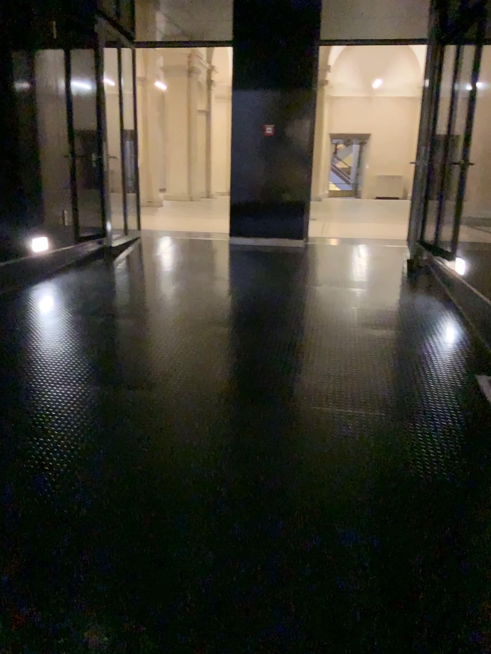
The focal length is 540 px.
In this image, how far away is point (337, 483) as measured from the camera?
221 centimetres

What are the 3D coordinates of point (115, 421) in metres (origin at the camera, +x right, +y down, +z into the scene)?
(-0.64, 0.50, 2.69)

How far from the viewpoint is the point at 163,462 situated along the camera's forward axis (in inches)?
92.2

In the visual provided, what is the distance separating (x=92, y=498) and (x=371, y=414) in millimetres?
1424

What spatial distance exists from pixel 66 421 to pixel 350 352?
183 cm

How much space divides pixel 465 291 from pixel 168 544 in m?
3.62

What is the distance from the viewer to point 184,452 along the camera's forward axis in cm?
243

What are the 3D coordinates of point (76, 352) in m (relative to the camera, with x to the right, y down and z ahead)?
(-1.07, 0.21, 3.48)

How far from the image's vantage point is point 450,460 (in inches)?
94.9

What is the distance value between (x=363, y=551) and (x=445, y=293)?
11.0 ft

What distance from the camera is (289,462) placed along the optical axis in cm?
236

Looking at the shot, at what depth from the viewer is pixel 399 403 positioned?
289cm

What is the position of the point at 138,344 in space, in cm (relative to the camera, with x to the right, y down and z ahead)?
(-71, 17, 362)

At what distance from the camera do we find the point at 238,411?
282 cm

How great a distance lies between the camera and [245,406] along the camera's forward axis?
9.45 feet

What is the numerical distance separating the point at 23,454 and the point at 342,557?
143cm

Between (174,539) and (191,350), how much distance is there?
1774 millimetres

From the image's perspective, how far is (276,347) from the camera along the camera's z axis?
3654mm
